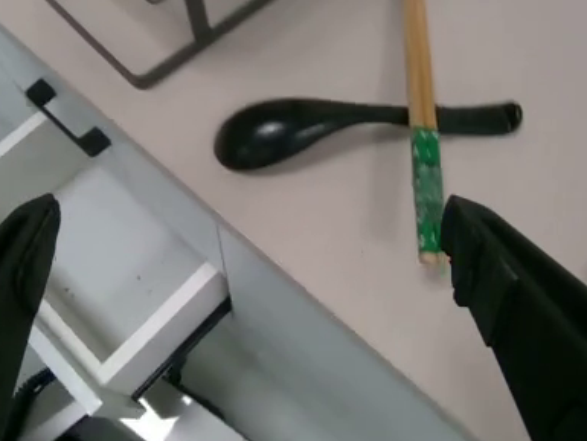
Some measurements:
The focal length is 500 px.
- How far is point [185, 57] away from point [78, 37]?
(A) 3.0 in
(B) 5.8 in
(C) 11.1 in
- (A)
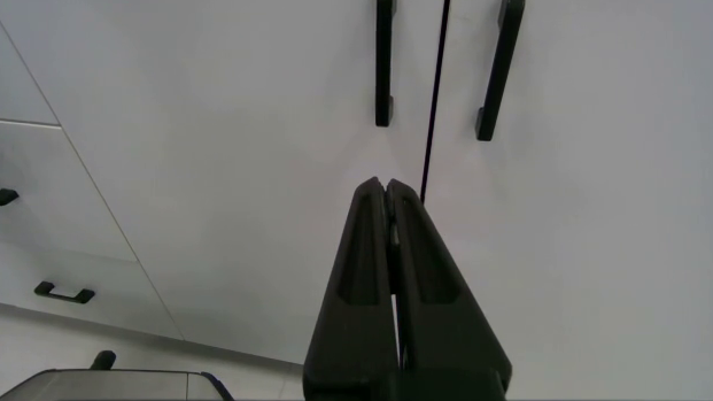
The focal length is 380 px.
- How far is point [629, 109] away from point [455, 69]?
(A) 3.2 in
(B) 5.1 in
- (B)
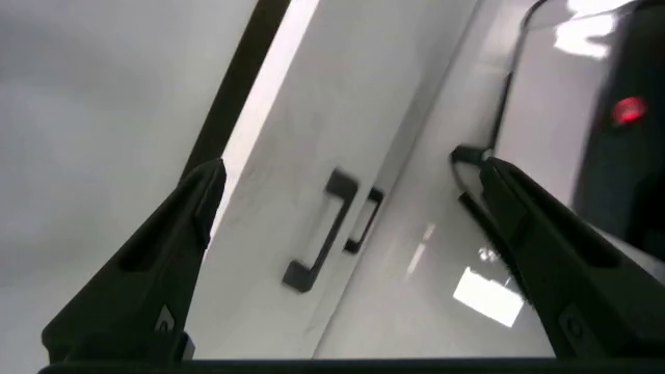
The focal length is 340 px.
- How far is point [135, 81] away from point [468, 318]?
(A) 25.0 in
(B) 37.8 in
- (A)
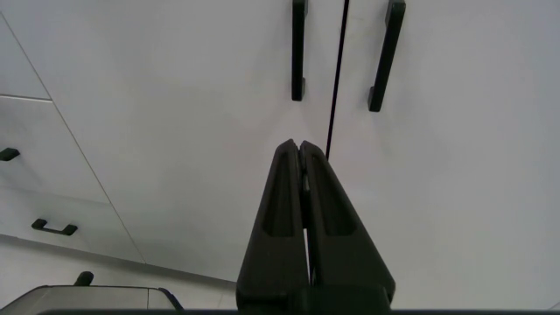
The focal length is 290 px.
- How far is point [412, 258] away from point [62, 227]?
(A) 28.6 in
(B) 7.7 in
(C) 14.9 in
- (A)
